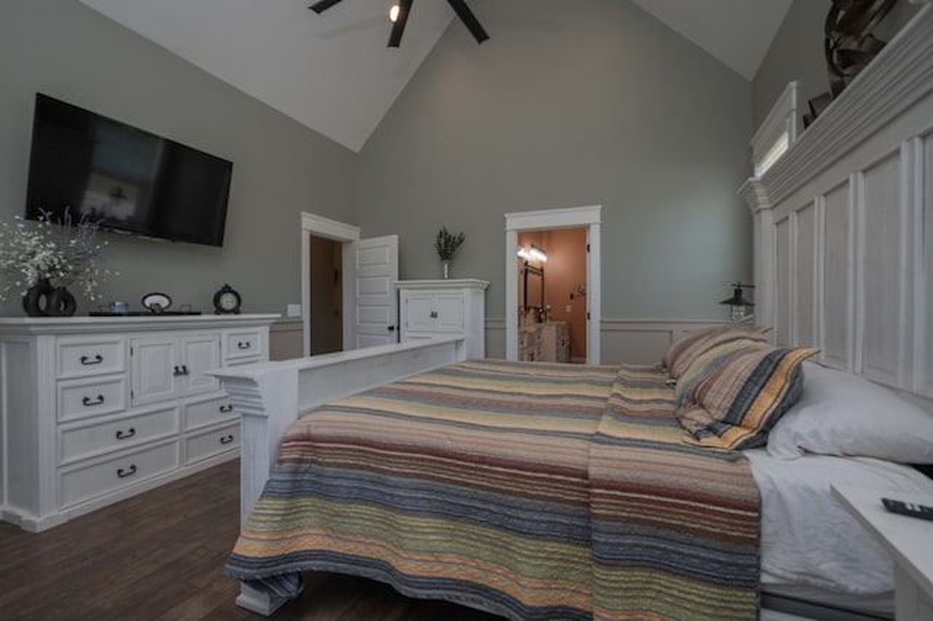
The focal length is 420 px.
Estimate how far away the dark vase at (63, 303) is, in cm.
224.4
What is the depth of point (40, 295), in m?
2.207
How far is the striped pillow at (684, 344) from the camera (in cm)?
219.5
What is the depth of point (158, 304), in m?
2.857
